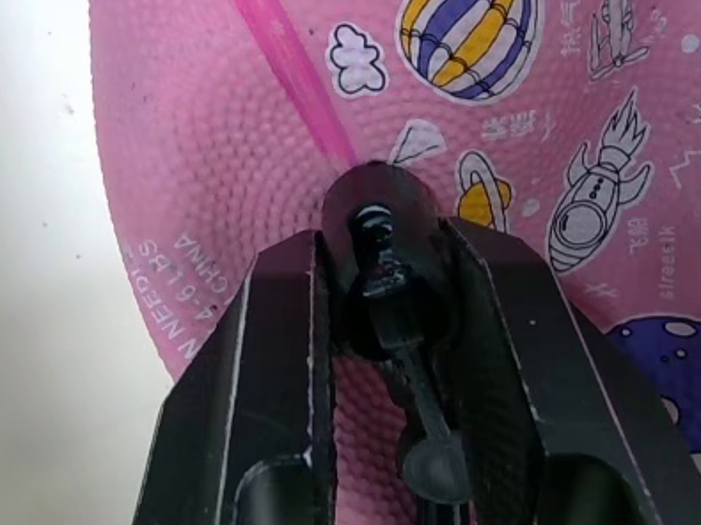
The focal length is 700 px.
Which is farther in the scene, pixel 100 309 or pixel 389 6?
pixel 100 309

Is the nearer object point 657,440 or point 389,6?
point 657,440

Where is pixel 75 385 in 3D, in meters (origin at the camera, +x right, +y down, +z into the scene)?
(-0.070, 0.031, 0.174)

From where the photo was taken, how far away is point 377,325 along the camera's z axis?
88 millimetres

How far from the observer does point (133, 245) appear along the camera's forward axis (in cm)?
10.9

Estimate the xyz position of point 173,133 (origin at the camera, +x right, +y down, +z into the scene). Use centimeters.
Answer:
(-2.6, -1.9, 10.1)

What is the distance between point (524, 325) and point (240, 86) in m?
0.054

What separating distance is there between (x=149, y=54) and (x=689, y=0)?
0.279ft

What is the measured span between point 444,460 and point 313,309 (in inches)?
1.14

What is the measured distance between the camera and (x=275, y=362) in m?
0.069

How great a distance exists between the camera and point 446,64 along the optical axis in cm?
10.3

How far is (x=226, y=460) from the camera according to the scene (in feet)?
0.203

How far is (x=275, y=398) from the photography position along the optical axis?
0.216 ft

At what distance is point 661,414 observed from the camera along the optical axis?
0.213 ft

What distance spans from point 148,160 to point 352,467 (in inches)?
2.13

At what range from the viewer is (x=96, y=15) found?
108 mm

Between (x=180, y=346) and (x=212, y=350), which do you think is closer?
(x=212, y=350)
